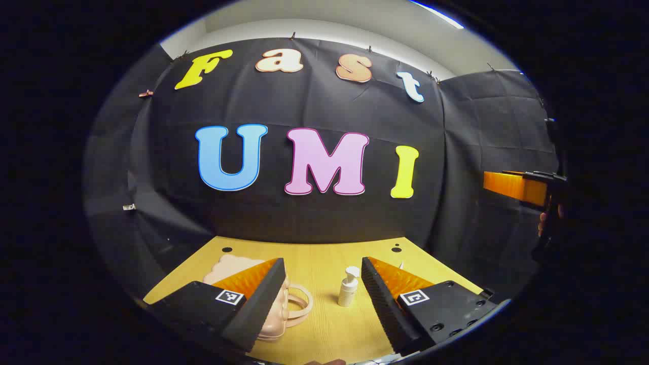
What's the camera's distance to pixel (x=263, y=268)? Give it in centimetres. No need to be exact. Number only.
11
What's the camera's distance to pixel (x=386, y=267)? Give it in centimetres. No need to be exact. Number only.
12
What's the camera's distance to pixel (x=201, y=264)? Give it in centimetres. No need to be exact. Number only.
40
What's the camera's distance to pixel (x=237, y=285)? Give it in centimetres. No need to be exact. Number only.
8
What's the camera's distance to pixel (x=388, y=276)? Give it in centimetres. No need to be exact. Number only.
10
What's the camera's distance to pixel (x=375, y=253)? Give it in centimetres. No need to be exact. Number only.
63
